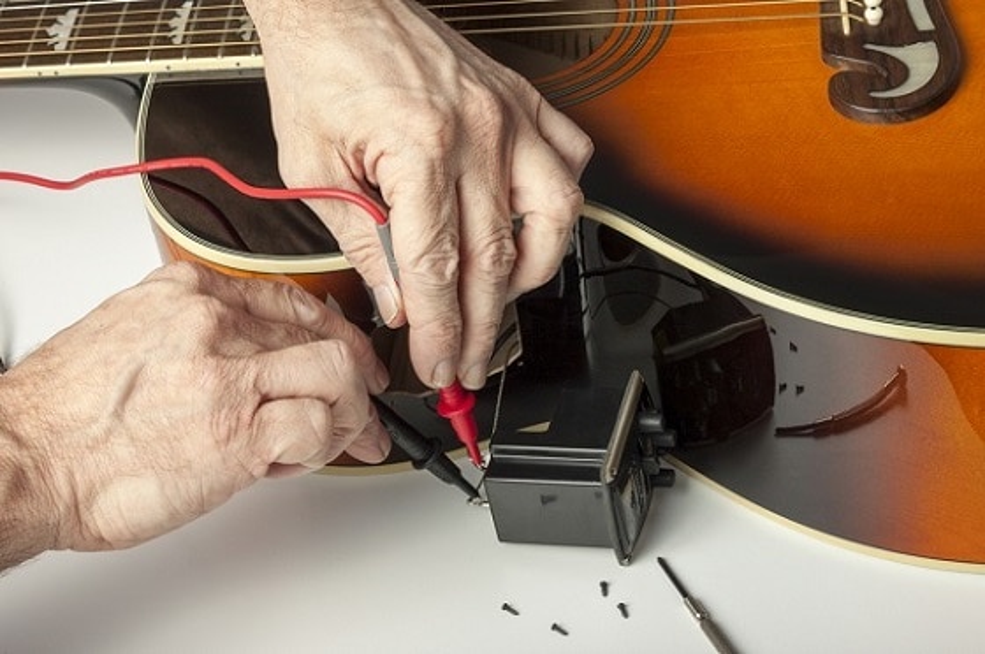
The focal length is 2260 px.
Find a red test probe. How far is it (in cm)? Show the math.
Pixel: (461, 419)
Edges: (449, 387), (481, 468)
Size in pixels = √((481 - 449)² + (468 - 387)²) = 87 px
Physical size ≈ 3.1 cm
Distance = focal length × physical size / size in pixels = 2260 × 3.1 / 87 = 80.5 cm
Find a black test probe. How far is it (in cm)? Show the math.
Pixel: (423, 449)
Edges: (373, 403), (475, 498)
Size in pixels = √((475 - 373)² + (498 - 403)²) = 139 px
Physical size ≈ 4.9 cm
Distance = focal length × physical size / size in pixels = 2260 × 4.9 / 139 = 79.7 cm
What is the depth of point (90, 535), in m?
0.757
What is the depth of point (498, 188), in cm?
75.5
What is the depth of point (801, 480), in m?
0.802
